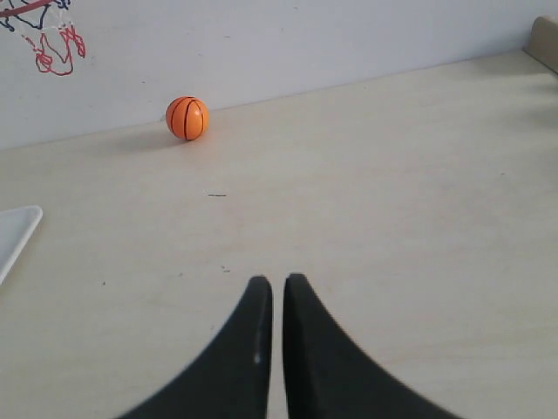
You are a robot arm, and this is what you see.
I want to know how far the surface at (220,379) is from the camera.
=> 69 mm
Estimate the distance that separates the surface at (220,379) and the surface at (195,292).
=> 300 mm
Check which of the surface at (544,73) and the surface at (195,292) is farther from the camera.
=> the surface at (544,73)
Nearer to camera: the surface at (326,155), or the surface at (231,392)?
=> the surface at (231,392)
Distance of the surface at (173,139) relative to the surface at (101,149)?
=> 114 mm
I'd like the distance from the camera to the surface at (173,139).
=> 617 mm
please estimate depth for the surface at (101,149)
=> 638 mm
